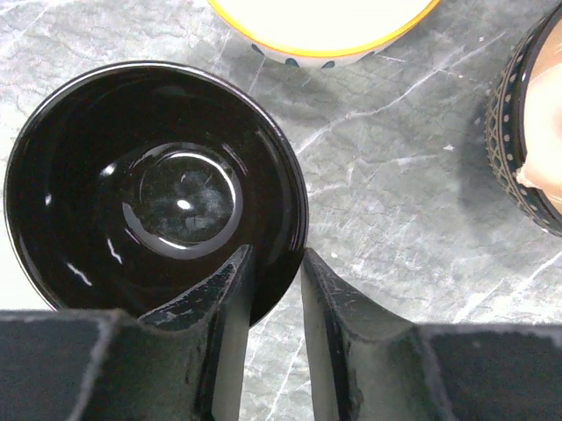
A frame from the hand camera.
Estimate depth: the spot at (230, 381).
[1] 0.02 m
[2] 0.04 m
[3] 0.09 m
3
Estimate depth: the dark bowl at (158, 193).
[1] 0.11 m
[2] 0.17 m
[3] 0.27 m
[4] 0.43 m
2
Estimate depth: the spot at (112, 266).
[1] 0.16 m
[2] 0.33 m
1
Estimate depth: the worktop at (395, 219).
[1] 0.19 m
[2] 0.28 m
1
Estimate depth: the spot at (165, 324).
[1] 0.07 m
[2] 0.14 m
1
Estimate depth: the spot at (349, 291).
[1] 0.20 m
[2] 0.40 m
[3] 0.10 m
3
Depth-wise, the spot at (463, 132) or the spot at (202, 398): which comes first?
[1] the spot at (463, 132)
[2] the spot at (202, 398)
2
